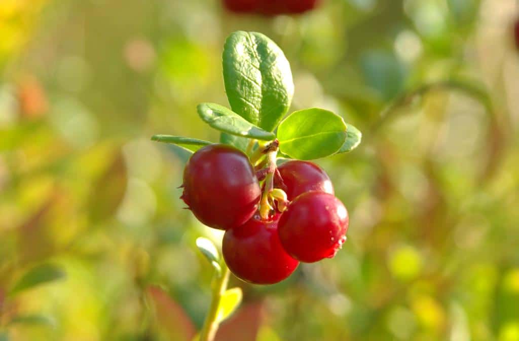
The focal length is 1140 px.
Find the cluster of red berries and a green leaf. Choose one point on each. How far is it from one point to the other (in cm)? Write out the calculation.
Cluster of red berries: pixel (243, 223), depth ~ 12.8 cm
Green leaf: pixel (257, 78), depth ~ 12.9 cm
Gap across the image ~ 1.6 cm
Depth gap = 12.9 - 12.8 = 0.1 cm
Distance = sqrt(gap across the image**2 + depth gap**2) = sqrt(1.6**2 + 0.1**2) = 1.6 cm
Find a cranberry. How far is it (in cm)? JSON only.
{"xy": [221, 186], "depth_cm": 12.2}
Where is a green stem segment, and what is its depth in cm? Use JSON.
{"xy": [268, 184], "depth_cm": 12.7}
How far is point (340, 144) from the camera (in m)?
0.127
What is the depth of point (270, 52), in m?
0.130
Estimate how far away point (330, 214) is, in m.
0.124
